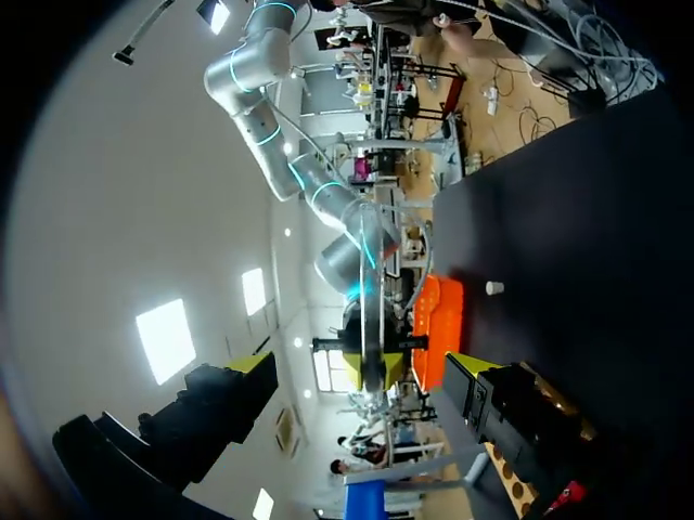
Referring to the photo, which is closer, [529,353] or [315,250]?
[529,353]

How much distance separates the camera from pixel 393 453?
2320 mm

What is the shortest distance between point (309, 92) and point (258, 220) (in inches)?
152.50

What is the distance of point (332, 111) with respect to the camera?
4.81 m

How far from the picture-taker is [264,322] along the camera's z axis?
3476mm

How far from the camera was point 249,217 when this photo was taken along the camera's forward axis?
10.260 feet

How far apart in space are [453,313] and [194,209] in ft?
8.08

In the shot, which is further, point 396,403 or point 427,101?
point 427,101

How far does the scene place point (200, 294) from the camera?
1971mm

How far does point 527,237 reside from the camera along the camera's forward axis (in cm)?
25.6

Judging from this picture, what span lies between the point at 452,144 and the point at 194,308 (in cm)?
301.3

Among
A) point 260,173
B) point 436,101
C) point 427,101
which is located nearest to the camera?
point 436,101

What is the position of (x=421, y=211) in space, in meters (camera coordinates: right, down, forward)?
(1.020, -0.970, 3.565)

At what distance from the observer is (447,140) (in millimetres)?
1944

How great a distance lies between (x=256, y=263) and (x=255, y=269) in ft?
0.30

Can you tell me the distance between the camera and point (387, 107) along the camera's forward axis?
6.028ft

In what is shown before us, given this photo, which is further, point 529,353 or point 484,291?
point 484,291

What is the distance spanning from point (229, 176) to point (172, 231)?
49.64 inches

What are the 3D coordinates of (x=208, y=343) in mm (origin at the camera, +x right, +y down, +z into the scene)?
(-1609, 781, 2011)

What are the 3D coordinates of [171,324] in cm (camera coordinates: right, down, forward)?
(-157.9, 44.9, 143.9)

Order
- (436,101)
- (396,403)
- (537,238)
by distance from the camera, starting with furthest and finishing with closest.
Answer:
(436,101)
(396,403)
(537,238)

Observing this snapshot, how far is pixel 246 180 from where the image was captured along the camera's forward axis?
115.96 inches

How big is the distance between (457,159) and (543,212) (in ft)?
6.56
